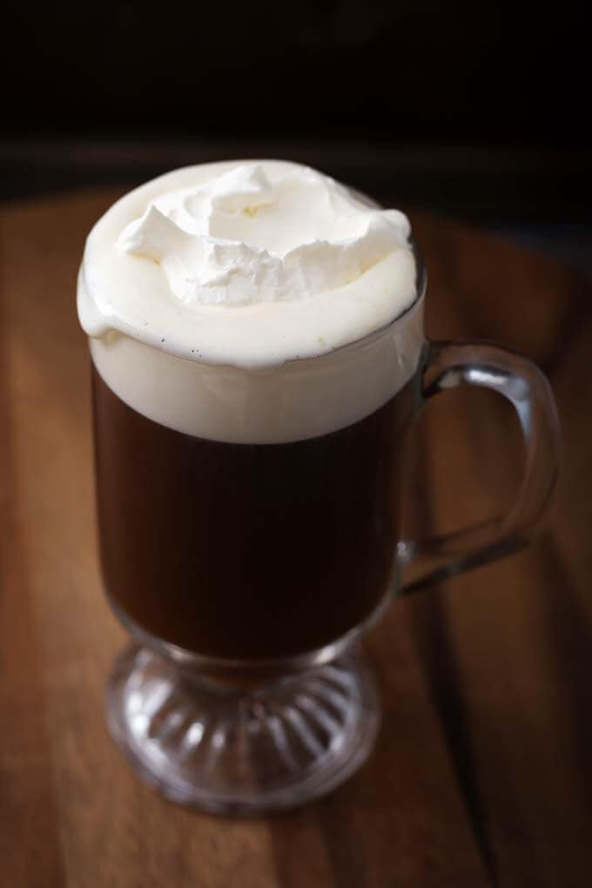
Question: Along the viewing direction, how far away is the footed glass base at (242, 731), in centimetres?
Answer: 47.3

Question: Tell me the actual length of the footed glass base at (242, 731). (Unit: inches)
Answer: 2.8

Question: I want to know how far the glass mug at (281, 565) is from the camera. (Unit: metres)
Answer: 0.398

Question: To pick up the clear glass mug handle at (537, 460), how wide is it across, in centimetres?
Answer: 3.8

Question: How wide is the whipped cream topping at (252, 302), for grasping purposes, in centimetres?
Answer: 7.5

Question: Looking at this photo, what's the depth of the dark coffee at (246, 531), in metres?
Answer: 0.390

